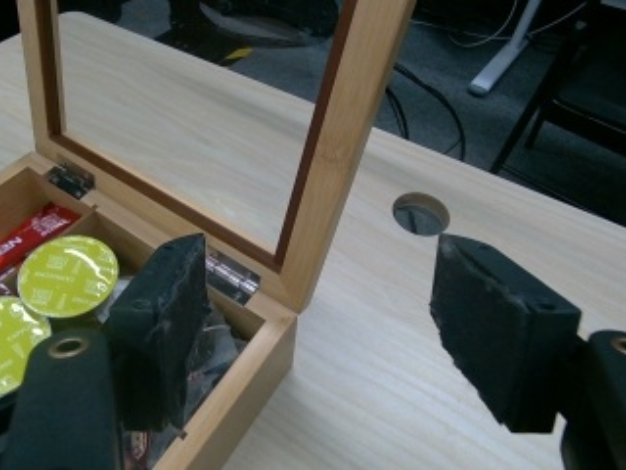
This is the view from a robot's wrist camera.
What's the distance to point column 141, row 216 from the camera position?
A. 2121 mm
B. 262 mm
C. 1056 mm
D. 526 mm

B.

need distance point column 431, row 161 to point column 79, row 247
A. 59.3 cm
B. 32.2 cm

B.

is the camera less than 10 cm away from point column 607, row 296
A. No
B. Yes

A.

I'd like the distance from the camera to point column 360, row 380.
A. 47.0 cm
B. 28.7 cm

B.

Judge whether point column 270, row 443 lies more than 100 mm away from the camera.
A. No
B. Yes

B.

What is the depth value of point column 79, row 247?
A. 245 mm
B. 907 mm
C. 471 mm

A.

